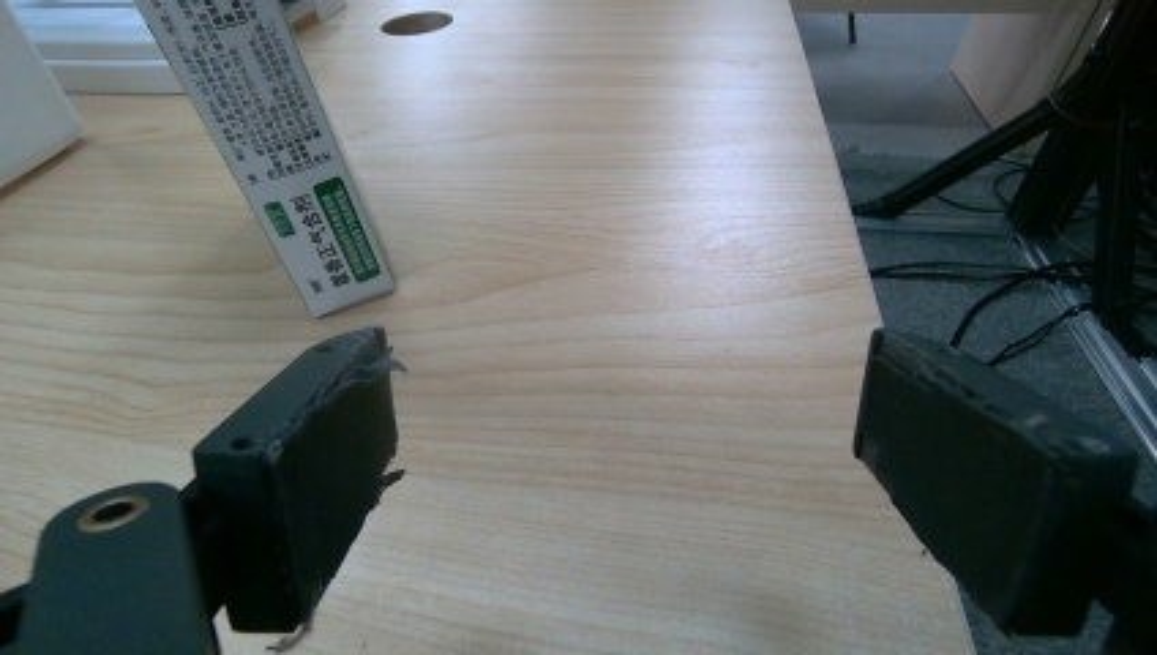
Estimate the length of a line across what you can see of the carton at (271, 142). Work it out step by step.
Physical size ≈ 2.8 cm
Opposite edges: (228, 164), (326, 115)
Apparent size = √((326 − 228)² + (164 − 115)²) = 110 px
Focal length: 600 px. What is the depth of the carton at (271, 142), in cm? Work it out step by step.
Distance = focal length × physical size / apparent size = 600 × 2.8 / 110 = 15.3 cm
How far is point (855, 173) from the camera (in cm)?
138.0
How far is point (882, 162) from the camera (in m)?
1.406
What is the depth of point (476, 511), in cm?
13.9
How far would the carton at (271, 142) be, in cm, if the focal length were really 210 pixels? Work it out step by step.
Distance = focal length × physical size / apparent size = 210 × 2.8 / 110 = 5.3 cm
